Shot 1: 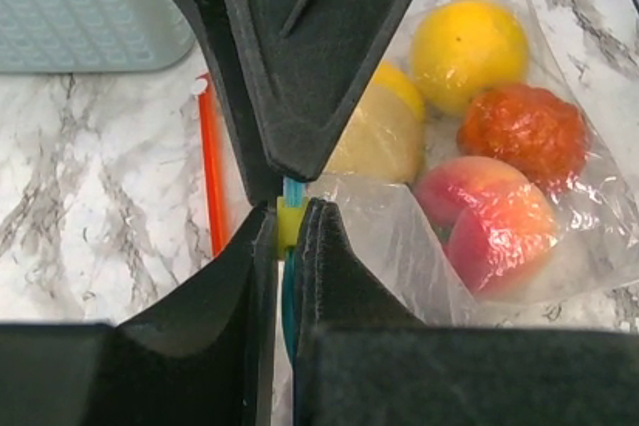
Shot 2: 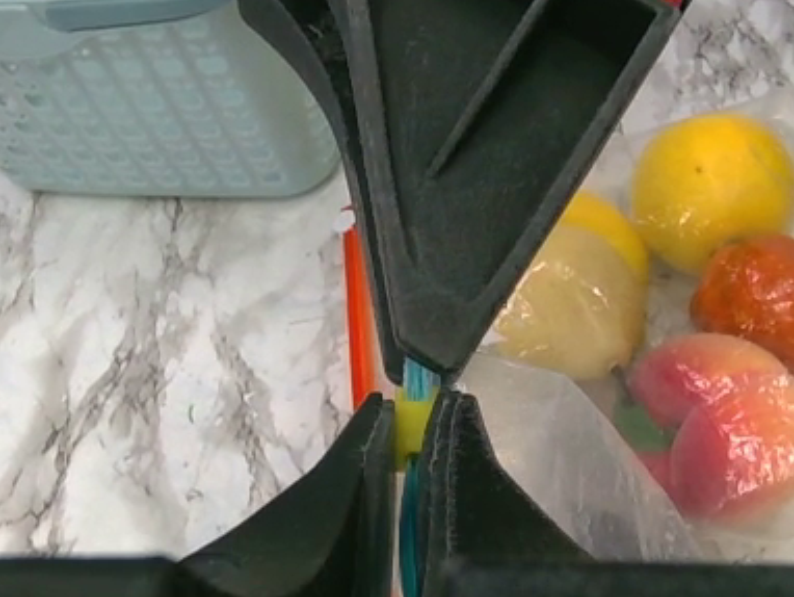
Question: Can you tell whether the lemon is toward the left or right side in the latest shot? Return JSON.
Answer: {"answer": "right"}

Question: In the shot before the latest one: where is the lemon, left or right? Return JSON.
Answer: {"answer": "right"}

